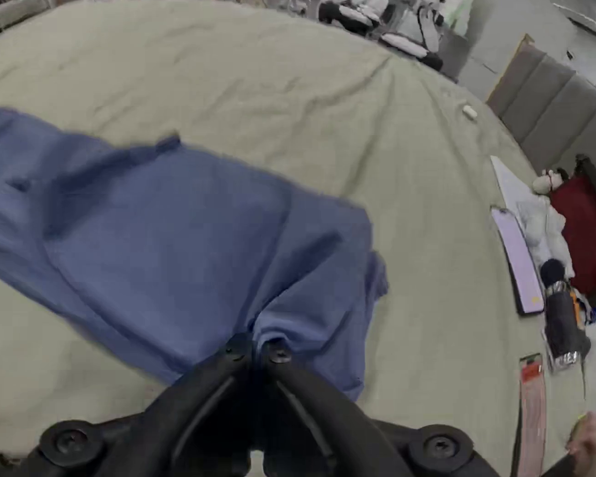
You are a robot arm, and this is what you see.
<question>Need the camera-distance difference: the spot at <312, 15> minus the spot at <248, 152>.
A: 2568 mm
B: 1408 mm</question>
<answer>A</answer>
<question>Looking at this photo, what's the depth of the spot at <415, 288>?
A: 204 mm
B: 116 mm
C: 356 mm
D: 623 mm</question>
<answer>A</answer>
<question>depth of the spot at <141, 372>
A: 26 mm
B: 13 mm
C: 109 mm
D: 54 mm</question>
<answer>C</answer>
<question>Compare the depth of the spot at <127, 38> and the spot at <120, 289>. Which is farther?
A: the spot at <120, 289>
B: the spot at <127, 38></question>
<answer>B</answer>
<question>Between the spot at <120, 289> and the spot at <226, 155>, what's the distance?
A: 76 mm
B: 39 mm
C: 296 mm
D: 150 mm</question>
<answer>D</answer>
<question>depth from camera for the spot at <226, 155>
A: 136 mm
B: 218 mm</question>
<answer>B</answer>
